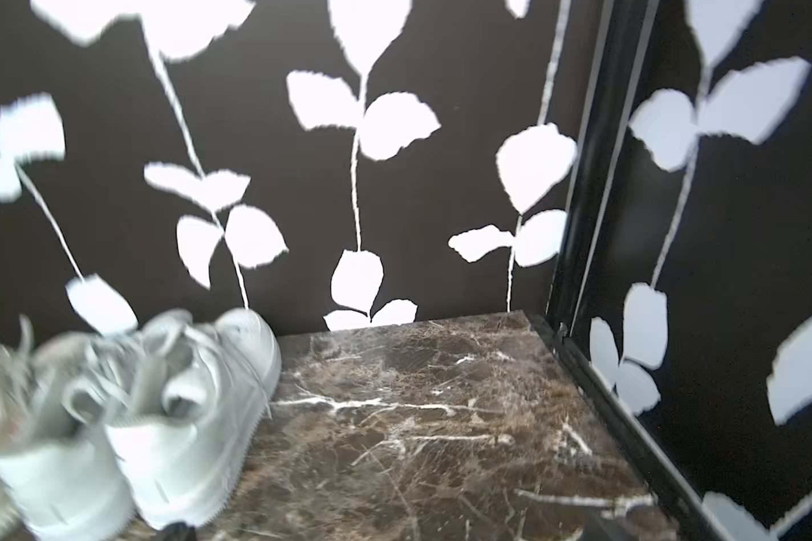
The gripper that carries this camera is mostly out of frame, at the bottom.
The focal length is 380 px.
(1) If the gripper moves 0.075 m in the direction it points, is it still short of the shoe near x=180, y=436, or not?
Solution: Yes.
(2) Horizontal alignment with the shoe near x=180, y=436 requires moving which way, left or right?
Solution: Left for the shoe near x=180, y=436.
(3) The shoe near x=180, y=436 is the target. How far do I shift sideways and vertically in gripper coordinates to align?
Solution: Move the gripper 0.164 m left and 0.128 m down.
